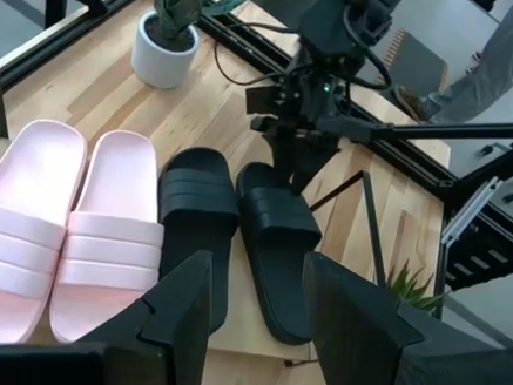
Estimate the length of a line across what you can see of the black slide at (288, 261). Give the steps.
True span ≈ 23.9 cm
Edge pixels: (264, 164), (308, 341)
Span in pixels = √((308 − 264)² + (341 − 164)²) = 182 px
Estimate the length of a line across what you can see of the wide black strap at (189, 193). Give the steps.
True span ≈ 8.8 cm
Edge pixels: (159, 195), (232, 191)
Span in pixels = √((232 − 159)² + (195 − 191)²) = 73 px
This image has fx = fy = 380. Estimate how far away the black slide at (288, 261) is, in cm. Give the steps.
Depth = focal length × true span ÷ span in pixels = 380 × 23.9 ÷ 182 = 49.9 cm
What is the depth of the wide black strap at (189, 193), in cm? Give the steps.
Depth = focal length × true span ÷ span in pixels = 380 × 8.8 ÷ 73 = 45.8 cm
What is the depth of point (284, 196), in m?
0.508
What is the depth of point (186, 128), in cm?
61.1
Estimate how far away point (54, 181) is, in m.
0.402
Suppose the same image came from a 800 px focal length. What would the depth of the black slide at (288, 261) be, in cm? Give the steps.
Depth = focal length × true span ÷ span in pixels = 800 × 23.9 ÷ 182 = 105.1 cm
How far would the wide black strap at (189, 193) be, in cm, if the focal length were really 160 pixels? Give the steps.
Depth = focal length × true span ÷ span in pixels = 160 × 8.8 ÷ 73 = 19.3 cm
